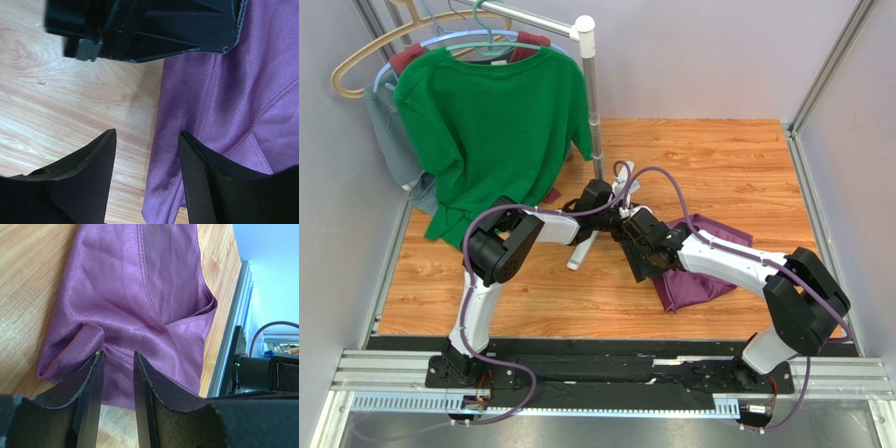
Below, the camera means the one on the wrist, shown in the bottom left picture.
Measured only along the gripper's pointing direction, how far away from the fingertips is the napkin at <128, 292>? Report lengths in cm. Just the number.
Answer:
6.7
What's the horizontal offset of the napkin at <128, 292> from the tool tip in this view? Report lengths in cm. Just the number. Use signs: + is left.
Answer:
-0.8
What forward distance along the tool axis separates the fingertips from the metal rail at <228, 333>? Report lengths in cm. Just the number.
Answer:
19.1
